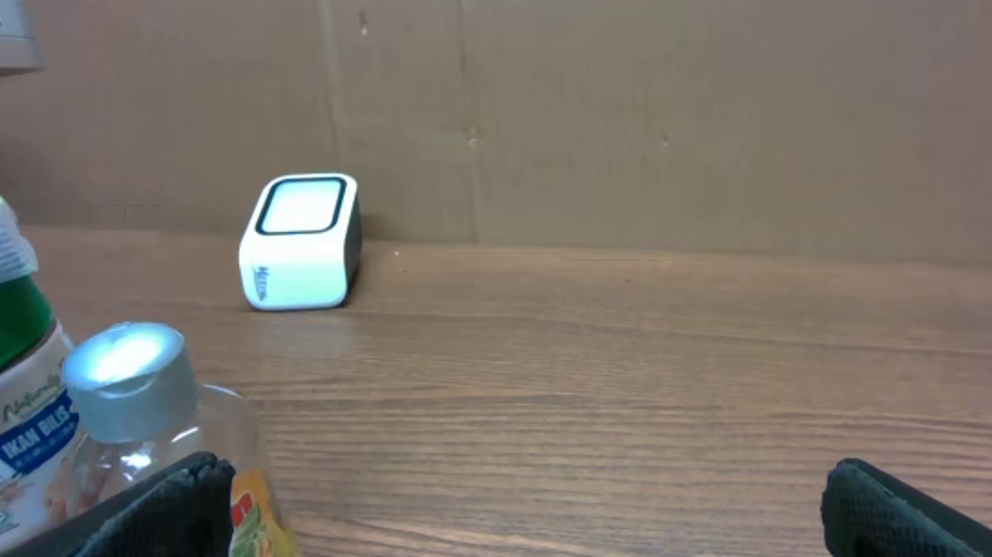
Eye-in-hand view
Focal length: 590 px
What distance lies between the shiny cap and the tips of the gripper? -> 0.143 metres
